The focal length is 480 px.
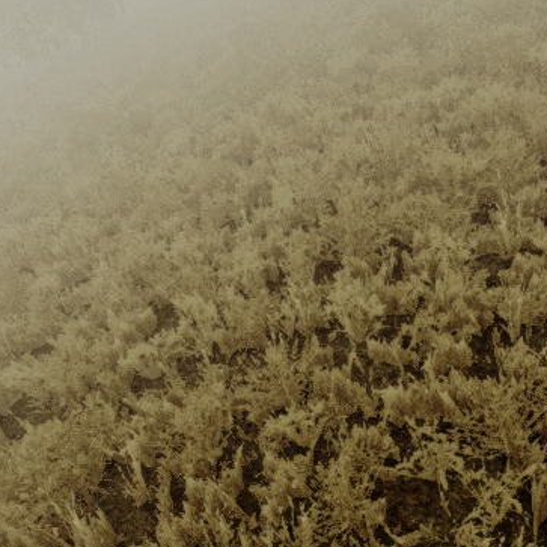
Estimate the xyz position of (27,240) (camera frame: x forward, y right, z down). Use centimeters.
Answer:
(630, -337, -46)

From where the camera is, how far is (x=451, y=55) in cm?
791

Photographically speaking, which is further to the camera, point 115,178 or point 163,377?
point 115,178

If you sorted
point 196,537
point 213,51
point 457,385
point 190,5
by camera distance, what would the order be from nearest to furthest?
point 196,537 < point 457,385 < point 213,51 < point 190,5

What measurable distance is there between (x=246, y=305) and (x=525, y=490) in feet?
8.01

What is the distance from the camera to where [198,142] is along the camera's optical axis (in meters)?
8.30

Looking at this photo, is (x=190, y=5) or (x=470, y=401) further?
(x=190, y=5)

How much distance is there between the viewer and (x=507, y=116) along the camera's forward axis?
581 centimetres

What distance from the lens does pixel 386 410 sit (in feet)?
11.3

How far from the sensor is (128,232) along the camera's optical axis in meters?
6.15

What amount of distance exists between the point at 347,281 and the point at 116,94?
32.7 ft

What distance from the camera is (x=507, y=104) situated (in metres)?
5.66

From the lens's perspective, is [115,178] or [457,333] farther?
[115,178]

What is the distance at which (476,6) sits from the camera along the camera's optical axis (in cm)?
926

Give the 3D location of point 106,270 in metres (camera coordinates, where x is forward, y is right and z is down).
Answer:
(5.78, -2.07, -0.05)

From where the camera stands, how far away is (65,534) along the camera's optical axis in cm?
352

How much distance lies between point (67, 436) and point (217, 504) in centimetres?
119

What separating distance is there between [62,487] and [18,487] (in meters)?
0.35

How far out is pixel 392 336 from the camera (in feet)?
13.8

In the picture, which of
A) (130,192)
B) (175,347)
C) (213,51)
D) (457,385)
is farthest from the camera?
(213,51)

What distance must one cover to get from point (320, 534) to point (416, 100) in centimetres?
570

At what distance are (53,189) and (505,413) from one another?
7.63 meters

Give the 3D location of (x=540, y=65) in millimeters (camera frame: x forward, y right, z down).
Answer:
(6563, 3506, -2782)
